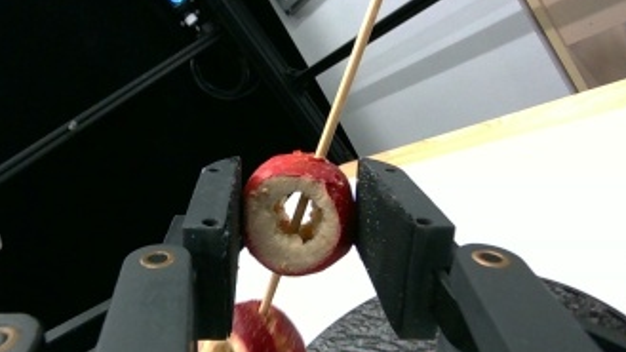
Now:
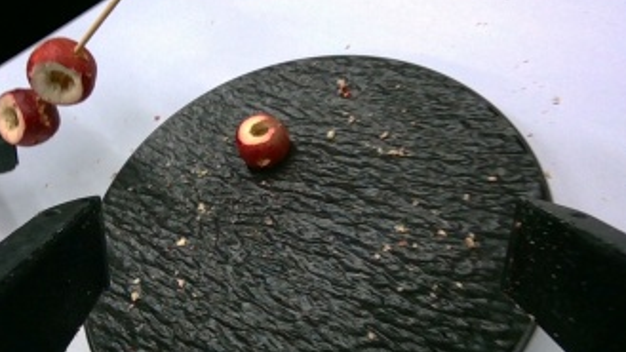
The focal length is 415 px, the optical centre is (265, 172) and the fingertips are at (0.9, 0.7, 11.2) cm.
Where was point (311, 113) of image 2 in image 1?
[403, 345]
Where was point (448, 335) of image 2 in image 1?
out of view
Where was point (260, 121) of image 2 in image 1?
out of view
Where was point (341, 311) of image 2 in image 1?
out of view
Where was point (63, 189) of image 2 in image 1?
out of view
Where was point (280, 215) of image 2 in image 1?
out of view
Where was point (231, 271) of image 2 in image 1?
out of view
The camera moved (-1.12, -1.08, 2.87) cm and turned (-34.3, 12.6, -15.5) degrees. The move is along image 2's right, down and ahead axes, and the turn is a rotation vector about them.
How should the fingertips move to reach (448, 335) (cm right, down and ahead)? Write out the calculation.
In image 1: out of view, so can't triangulate
Depth by eye ≈ 14.0 cm
Right of the camera = (x - centre x) · depth / focal length = (448 - 265) · 14.0 / 415 = 6.2 cm
Down from the camera = (y - centre y) · depth / focal length = (335 - 172) · 14.0 / 415 = 5.5 cm
From the fingertips = (right, down, depth) - fingertips = (6.2, 5.5, 14.0) - (0.9, 0.7, 11.2) = (5.3, 4.8, 2.8) cm
Between the fingers? no
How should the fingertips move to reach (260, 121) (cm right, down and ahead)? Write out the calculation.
In image 1: out of view, so can't triangulate
Depth by eye ≈ 22.3 cm
Right of the camera = (x - centre x) · depth / focal length = (260 - 265) · 22.3 / 415 = -0.3 cm
Down from the camera = (y - centre y) · depth / focal length = (121 - 172) · 22.3 / 415 = -2.7 cm
From the fingertips = (right, down, depth) - fingertips = (-0.3, -2.7, 22.3) - (0.9, 0.7, 11.2) = (-1.2, -3.4, 11.1) cm
Between the fingers? no
